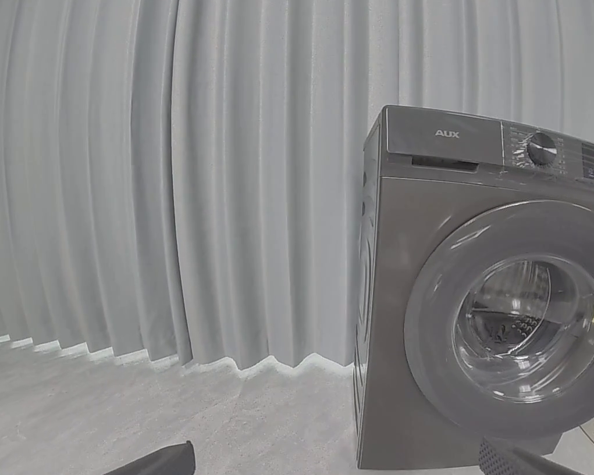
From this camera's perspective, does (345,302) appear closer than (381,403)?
No

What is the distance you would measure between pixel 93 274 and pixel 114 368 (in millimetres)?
417

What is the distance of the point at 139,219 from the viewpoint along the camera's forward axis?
3.564 ft

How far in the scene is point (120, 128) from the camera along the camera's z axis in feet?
3.519

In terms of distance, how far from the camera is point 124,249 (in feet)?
3.776

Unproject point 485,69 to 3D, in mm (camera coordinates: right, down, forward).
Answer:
(642, -630, 905)

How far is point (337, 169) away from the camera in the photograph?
1012 mm

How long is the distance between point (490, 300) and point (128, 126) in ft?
4.080

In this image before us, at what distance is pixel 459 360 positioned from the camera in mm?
517

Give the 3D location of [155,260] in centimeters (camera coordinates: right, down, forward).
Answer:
(-54.6, 7.6, 112.2)

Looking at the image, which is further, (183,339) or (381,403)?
(183,339)

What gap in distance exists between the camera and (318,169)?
1.036m

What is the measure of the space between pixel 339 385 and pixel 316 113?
975mm

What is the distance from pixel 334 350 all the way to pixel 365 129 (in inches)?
32.36

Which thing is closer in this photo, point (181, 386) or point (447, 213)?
point (447, 213)

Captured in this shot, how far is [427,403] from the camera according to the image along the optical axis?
558 millimetres

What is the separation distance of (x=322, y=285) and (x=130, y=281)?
789mm

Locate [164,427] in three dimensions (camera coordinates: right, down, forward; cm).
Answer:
(-44.1, 58.4, 81.0)

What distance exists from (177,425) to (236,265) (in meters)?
0.584

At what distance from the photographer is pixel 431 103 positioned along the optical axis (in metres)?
0.971

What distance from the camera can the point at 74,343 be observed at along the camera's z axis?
127.0 centimetres
